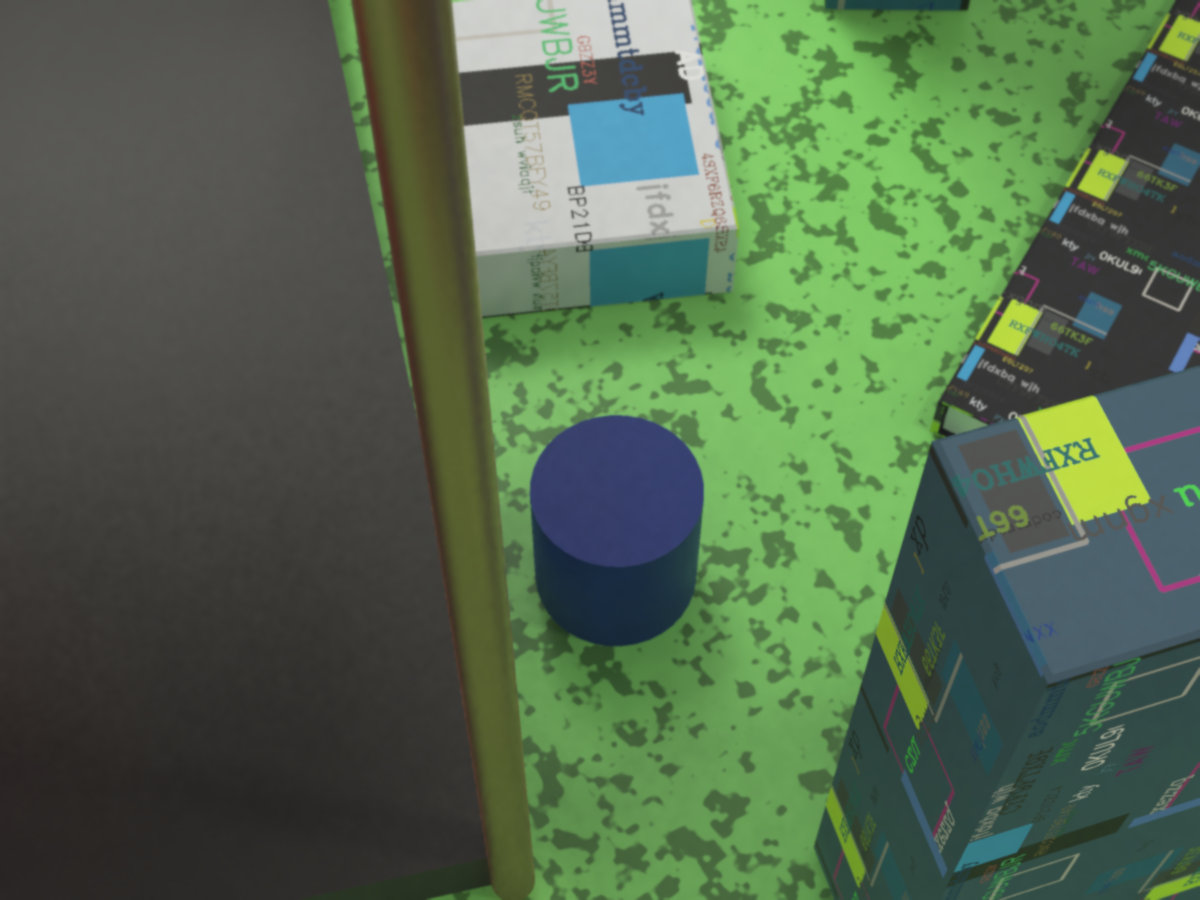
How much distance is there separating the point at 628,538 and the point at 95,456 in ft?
0.426

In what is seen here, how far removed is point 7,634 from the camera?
416 millimetres

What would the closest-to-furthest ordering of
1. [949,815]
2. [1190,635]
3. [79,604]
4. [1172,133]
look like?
1. [1190,635]
2. [949,815]
3. [79,604]
4. [1172,133]

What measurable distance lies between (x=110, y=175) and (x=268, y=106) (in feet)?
0.147

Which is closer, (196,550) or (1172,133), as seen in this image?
(196,550)

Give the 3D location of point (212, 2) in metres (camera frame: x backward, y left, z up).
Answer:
(-0.513, 0.105, 0.122)

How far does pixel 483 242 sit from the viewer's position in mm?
459

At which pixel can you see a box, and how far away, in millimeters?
[591,154], 473 millimeters

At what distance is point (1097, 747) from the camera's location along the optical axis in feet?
0.901

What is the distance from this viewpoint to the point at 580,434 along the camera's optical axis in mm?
417

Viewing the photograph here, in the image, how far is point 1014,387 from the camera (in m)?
0.453

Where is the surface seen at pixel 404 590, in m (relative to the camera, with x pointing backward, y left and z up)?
(-0.421, 0.044, -0.031)

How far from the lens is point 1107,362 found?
45.6 centimetres

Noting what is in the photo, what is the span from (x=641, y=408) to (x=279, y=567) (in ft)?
0.327

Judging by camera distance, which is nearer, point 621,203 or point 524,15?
point 621,203

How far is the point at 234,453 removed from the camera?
0.440m

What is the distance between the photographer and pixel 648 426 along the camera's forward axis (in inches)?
16.44
